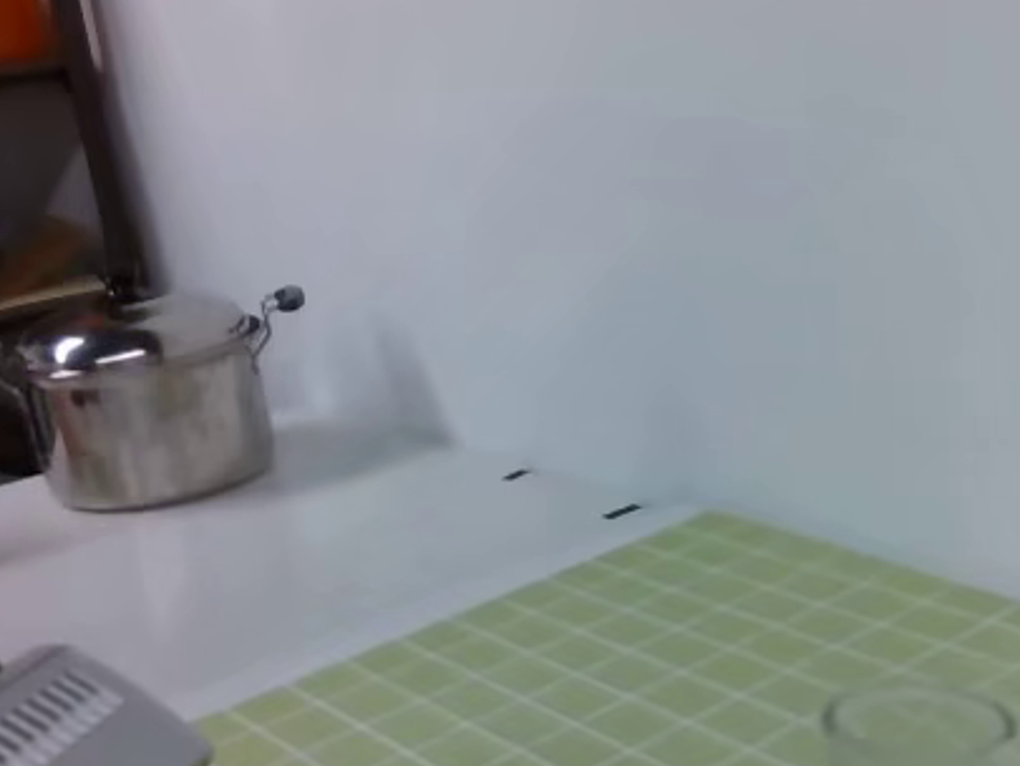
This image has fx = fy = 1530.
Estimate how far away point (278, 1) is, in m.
1.38
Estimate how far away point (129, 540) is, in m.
1.22
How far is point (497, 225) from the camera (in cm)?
122.3
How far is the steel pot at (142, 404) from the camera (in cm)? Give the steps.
Actual span ≈ 17.9 cm
Edges: (139, 303), (155, 504)
Span in the image = sqrt((155 - 139)^2 + (504 - 303)^2) = 202 px
Depth = focal length * actual span / span in the image = 1530 * 17.9 / 202 = 135.6 cm
